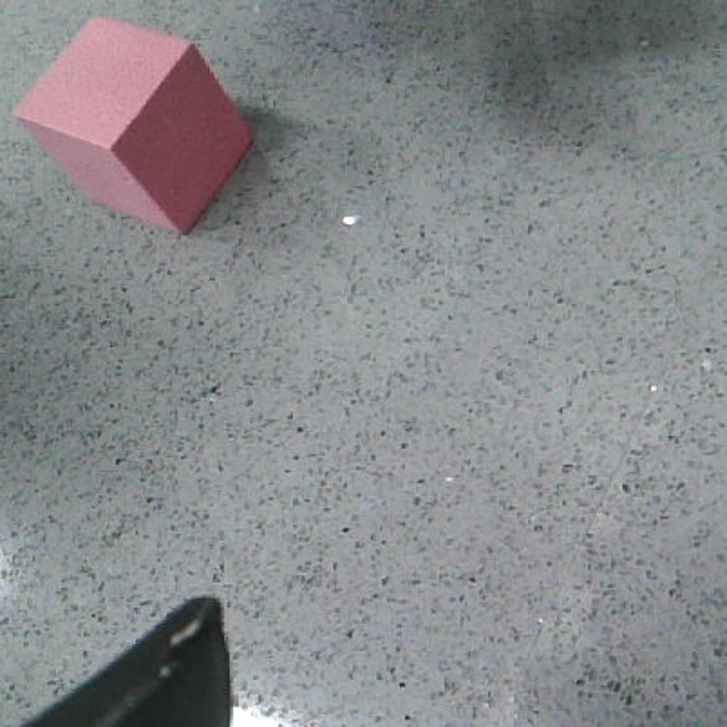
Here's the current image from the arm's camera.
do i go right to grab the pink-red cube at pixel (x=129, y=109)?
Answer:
No.
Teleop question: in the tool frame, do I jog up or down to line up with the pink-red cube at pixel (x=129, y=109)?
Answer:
Up.
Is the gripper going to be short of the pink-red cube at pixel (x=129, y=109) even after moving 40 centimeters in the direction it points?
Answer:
No.
